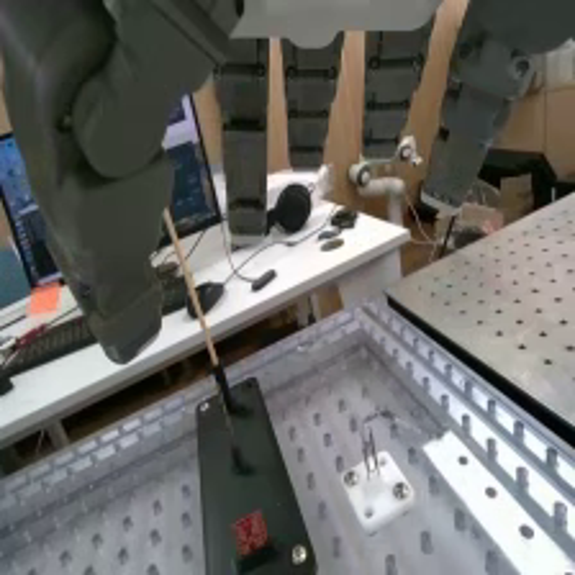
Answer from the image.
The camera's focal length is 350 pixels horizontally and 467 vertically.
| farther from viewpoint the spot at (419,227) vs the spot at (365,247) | The spot at (419,227) |
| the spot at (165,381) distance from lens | 207 cm |
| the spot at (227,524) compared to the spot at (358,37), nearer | The spot at (227,524) |
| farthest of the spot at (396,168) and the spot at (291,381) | The spot at (396,168) |
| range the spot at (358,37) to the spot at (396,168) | 87 cm |
